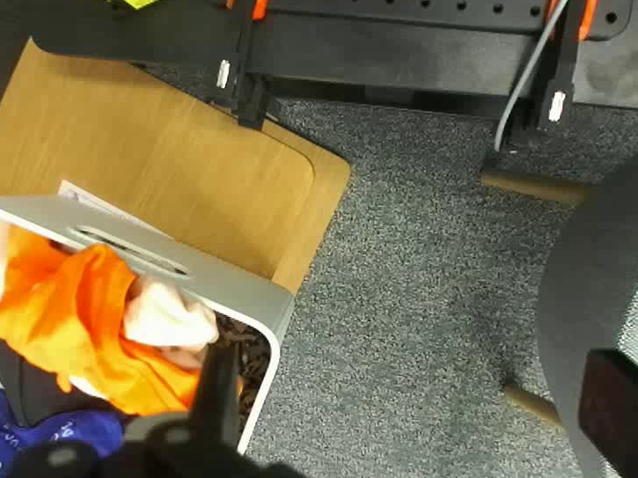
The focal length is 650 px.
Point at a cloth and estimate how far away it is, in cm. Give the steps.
Position in the image: (55, 316)
Edges: (78, 381), (122, 260)
Span in pixels = √((122 − 78)² + (381 − 260)²) = 129 px
Physical span ≈ 9.4 cm
Depth = focal length × physical span ÷ span in pixels = 650 × 9.4 ÷ 129 = 47.4 cm
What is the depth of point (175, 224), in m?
0.63
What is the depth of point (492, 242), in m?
1.23
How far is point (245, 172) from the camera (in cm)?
61.1
